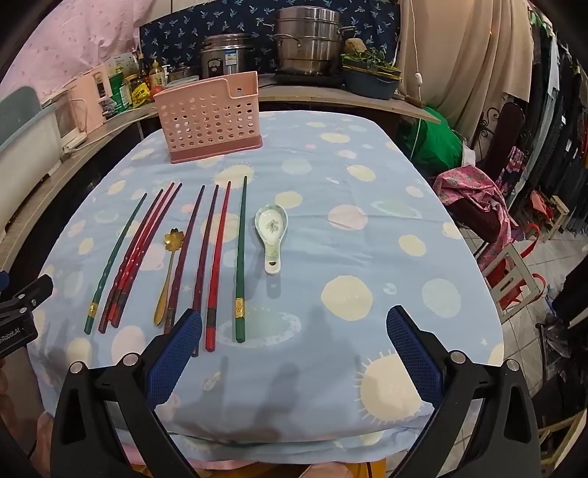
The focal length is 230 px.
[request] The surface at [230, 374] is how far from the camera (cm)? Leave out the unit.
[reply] 15.5
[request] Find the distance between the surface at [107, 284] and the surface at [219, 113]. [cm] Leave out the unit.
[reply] 31.4
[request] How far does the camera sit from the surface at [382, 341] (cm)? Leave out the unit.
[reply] 17.3
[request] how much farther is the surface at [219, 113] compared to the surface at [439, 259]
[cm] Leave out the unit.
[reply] 9.7
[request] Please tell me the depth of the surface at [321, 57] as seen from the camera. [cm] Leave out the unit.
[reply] 65.3
